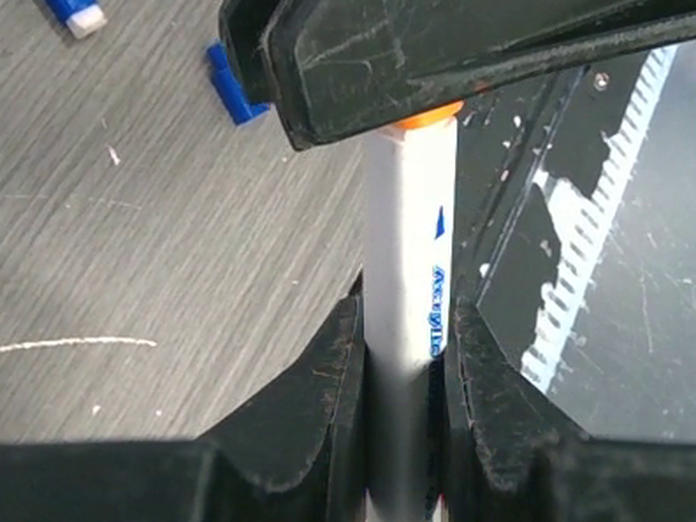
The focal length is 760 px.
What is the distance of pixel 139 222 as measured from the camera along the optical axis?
0.295 metres

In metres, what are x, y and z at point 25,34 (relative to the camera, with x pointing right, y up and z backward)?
(-0.115, 0.081, -0.277)

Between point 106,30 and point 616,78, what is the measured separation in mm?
301

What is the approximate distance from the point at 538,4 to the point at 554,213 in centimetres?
34.3

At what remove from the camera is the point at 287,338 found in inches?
12.81

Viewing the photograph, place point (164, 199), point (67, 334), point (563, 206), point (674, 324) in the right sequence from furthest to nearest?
point (674, 324)
point (563, 206)
point (164, 199)
point (67, 334)

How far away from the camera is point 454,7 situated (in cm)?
7.9

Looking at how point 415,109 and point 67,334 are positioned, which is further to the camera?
point 67,334

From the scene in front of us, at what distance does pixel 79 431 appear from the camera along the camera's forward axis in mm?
281

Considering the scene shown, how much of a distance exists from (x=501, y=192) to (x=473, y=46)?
1.054 feet

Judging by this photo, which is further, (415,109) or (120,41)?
(120,41)

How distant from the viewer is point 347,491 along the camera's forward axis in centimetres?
9.1

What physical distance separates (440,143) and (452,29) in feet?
0.073

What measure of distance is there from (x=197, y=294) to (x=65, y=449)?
274 millimetres

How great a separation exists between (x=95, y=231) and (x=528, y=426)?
0.770 ft

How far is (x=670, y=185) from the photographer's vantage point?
0.472 metres

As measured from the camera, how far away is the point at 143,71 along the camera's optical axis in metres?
0.299

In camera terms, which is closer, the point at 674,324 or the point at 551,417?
the point at 551,417

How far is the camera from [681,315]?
1.538 feet

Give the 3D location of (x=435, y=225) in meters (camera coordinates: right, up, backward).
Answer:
(0.012, 0.005, -0.104)

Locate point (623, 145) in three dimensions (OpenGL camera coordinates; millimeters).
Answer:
(168, 71, -449)

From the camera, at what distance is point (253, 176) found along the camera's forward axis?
1.055ft

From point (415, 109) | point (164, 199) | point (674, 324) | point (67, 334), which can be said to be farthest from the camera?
point (674, 324)
